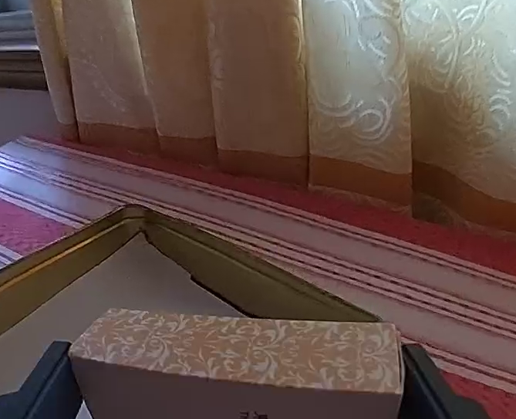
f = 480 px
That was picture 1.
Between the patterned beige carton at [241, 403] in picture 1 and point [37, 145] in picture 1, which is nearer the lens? the patterned beige carton at [241, 403] in picture 1
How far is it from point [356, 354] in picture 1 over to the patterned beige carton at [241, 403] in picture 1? approximately 2.7 centimeters
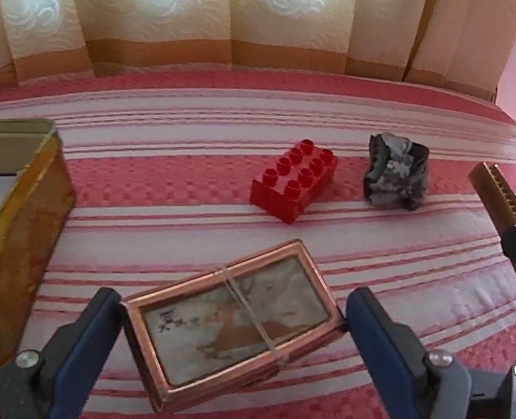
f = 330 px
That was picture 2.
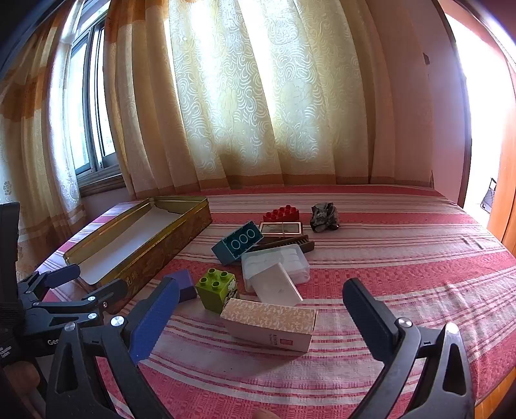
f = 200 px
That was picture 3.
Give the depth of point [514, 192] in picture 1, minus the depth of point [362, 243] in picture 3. 6.0 centimeters
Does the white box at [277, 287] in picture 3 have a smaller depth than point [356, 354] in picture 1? no
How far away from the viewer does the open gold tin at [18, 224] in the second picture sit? approximately 11.9 centimeters
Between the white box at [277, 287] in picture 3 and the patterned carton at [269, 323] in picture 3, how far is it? approximately 4.8 centimeters
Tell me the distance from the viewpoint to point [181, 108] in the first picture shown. approximately 44.5 centimeters
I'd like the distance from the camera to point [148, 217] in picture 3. approximately 43.4 centimeters
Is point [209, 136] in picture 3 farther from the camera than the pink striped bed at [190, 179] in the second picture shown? yes
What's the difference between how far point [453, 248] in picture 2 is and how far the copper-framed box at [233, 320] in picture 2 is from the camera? approximately 9.8 centimeters
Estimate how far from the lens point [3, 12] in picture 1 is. approximately 71.4 centimeters
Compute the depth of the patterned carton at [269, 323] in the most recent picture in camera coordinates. approximately 14.3 centimeters
